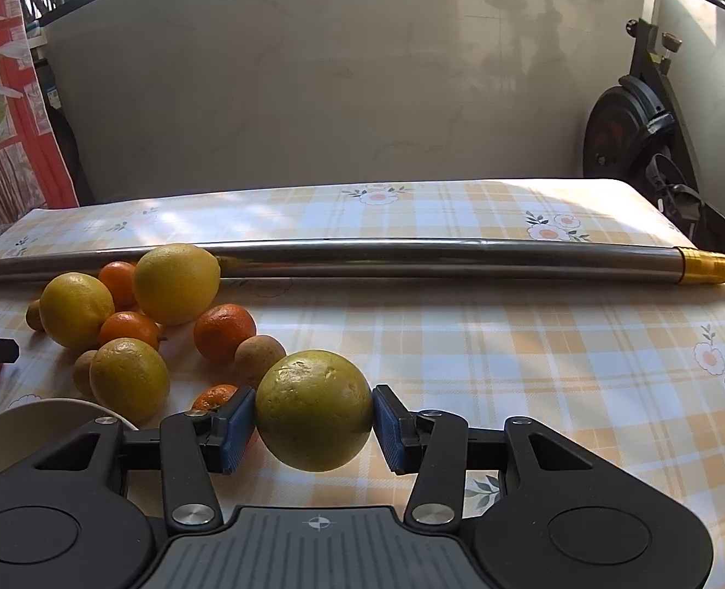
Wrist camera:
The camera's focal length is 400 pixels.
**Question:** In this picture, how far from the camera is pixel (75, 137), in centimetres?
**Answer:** It's 134.5 cm away.

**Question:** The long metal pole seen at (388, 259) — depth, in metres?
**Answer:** About 0.281 m.

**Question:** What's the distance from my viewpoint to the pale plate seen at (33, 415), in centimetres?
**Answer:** Around 17.0 cm.

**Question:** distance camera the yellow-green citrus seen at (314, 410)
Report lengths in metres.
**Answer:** It's about 0.118 m away.

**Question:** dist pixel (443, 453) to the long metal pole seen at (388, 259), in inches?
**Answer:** About 8.2 in apart.

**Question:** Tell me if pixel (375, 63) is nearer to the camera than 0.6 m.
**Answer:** Nope

